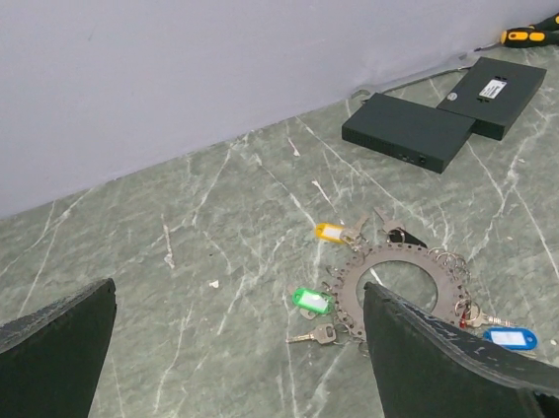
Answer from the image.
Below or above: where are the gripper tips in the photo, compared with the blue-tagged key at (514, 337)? above
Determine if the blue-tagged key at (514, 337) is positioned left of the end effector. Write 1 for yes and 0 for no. 0
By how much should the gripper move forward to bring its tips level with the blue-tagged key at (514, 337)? 11.0 centimetres
